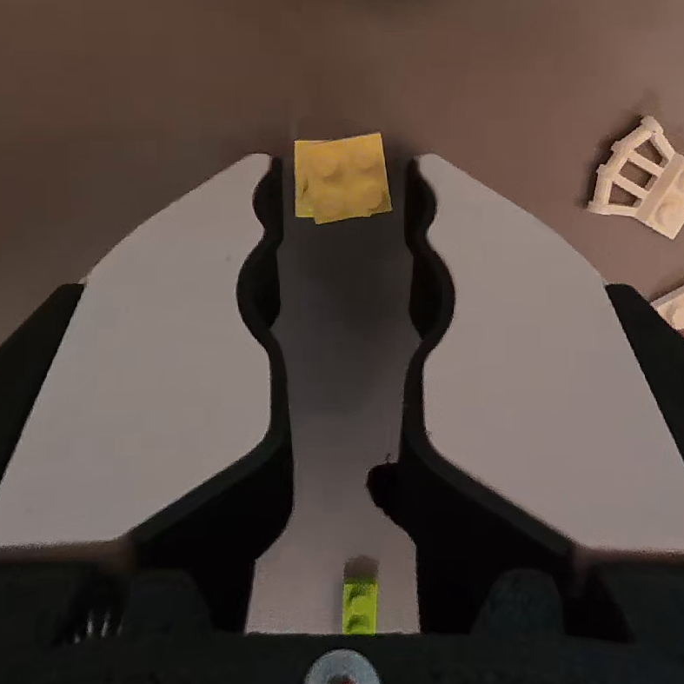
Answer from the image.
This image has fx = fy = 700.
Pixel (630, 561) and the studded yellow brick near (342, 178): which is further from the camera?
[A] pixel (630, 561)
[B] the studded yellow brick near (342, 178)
[B] the studded yellow brick near (342, 178)
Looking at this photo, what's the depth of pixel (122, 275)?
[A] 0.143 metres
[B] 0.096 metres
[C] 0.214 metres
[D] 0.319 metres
[B] 0.096 metres
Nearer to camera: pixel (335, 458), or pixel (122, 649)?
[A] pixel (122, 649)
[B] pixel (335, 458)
[A] pixel (122, 649)
